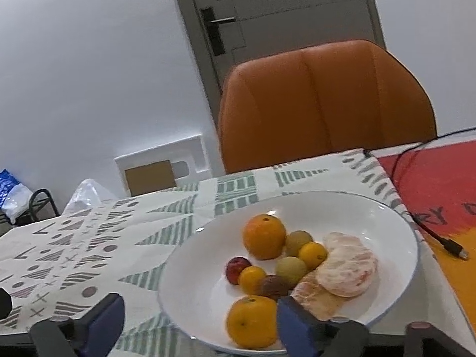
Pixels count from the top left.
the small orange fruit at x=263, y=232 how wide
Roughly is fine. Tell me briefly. Something like 4 centimeters.
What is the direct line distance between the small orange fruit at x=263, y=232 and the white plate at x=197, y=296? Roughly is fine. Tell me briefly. Straight line: 8 centimeters.
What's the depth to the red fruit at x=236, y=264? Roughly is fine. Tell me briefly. Somewhere near 31 centimeters.
